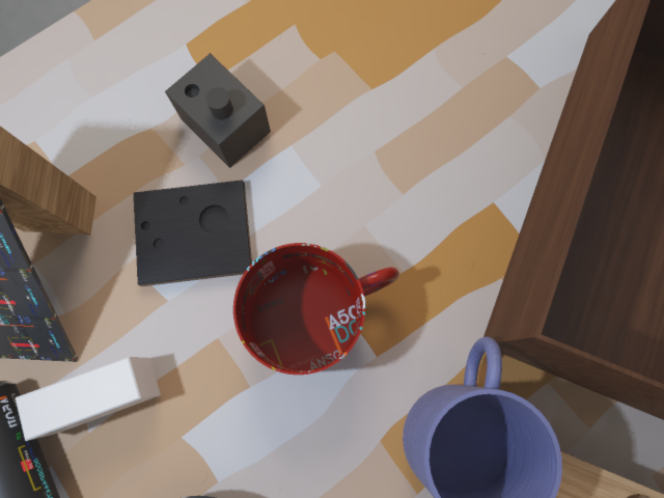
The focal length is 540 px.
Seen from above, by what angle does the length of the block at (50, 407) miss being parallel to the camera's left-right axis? around 20°
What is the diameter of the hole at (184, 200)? around 0.8 cm
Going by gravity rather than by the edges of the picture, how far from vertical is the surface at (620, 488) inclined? around 90°
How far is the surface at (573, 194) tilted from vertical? around 0°
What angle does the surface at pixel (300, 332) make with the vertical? around 90°
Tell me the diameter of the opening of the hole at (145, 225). around 0.8 cm
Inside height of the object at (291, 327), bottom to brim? around 7.6 cm
